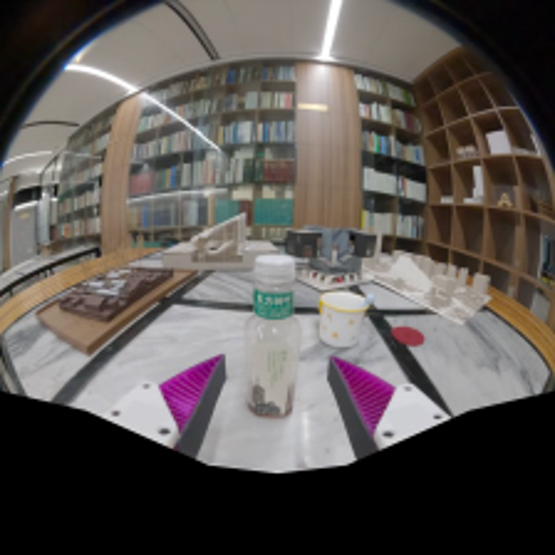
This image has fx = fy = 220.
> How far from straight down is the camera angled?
about 73°
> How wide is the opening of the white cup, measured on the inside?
about 8.7 cm
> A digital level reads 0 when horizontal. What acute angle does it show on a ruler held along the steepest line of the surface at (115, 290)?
about 5°
